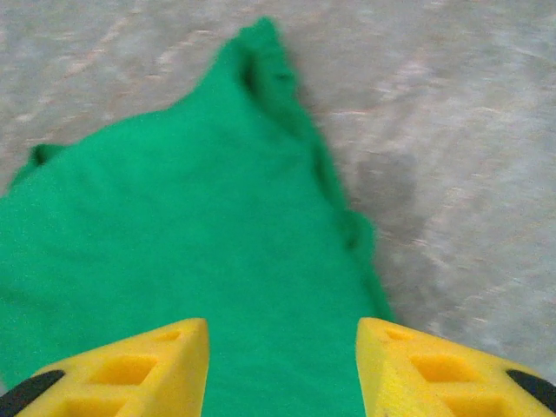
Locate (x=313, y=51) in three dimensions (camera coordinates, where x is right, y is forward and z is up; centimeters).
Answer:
(1.7, 17.9, 8.2)

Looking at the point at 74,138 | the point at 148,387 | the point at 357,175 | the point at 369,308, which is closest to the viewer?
the point at 148,387

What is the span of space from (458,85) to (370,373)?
0.467ft

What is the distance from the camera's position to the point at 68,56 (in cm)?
22.4

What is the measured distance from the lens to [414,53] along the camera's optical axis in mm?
166

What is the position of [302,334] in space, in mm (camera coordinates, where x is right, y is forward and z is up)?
(10, 166, -63)

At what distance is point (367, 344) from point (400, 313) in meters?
0.107

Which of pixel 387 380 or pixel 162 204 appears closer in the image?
pixel 387 380

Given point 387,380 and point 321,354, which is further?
point 321,354

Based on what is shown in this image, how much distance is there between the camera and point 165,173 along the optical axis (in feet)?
0.564

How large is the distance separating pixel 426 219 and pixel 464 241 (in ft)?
0.067

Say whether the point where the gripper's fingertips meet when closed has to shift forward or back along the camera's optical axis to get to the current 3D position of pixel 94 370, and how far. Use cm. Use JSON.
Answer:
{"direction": "back", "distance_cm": 2.9}

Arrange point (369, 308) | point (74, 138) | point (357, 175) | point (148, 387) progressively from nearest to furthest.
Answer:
point (148, 387), point (369, 308), point (357, 175), point (74, 138)

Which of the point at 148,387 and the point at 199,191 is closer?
the point at 148,387

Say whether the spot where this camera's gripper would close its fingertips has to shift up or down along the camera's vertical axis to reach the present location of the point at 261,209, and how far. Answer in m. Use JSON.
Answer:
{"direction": "up", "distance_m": 0.033}

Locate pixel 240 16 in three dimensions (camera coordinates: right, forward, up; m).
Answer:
(-0.023, 0.189, 0.106)

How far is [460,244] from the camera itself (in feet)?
0.550

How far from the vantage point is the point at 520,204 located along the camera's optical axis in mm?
159

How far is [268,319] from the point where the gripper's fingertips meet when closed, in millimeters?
78

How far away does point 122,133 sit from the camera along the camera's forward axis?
0.173 meters

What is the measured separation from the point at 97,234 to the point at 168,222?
42 mm

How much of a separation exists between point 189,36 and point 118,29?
0.169 ft

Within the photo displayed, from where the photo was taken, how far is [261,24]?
0.183 m

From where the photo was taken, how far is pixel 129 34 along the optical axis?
210 mm

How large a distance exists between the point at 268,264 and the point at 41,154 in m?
0.178

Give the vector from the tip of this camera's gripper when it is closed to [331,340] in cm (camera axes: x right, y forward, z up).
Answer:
(2.4, 6.9, -3.0)

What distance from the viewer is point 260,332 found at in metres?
0.169
